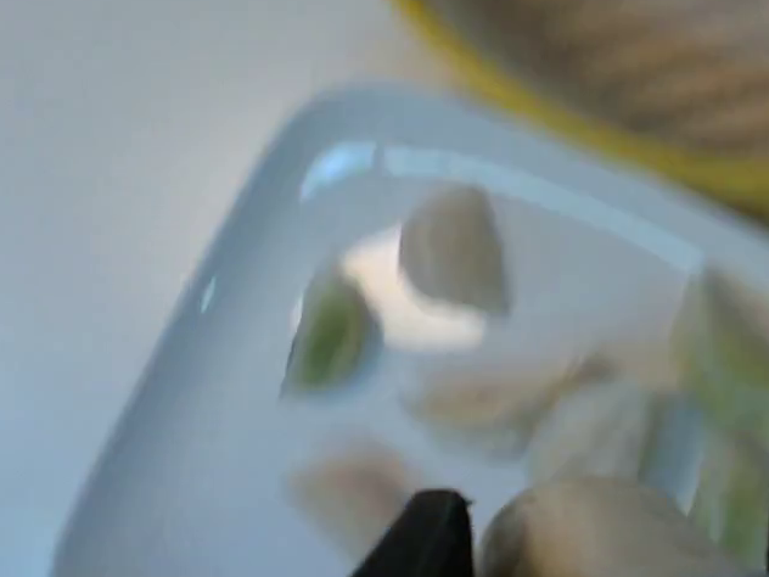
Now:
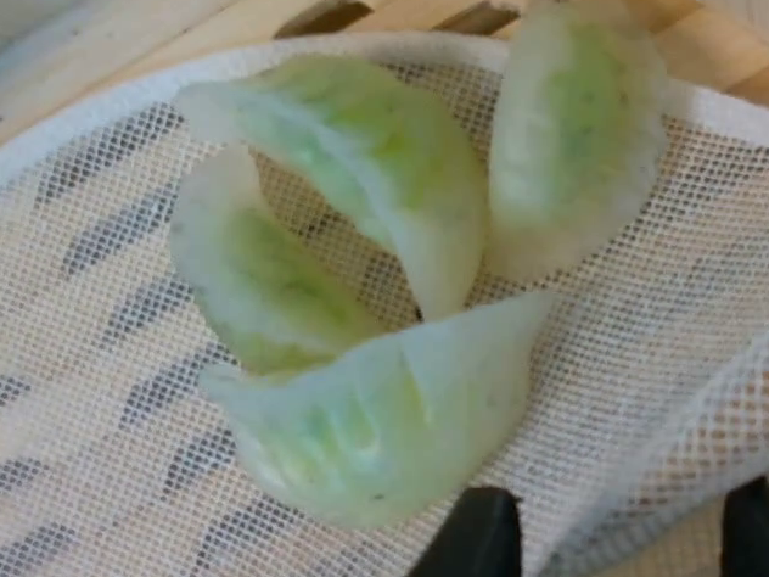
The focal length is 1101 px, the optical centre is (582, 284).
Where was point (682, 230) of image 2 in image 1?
out of view
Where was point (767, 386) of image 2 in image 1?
out of view
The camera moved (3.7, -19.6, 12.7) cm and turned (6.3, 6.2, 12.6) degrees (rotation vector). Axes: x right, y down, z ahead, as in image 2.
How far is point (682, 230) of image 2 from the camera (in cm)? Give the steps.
In image 1: out of view, so can't triangulate
Estimated depth ≈ 17.2 cm
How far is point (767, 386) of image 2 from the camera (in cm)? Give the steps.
In image 1: out of view, so can't triangulate
Estimated depth ≈ 16.0 cm
